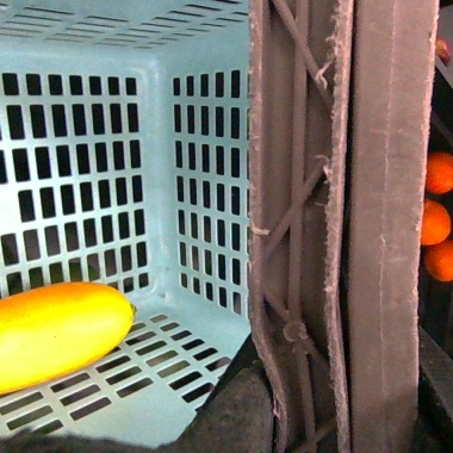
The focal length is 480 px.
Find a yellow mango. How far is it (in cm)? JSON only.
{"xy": [25, 336], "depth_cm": 28.2}
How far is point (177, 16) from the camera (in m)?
0.249
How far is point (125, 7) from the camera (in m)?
0.231
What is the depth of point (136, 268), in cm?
38.2
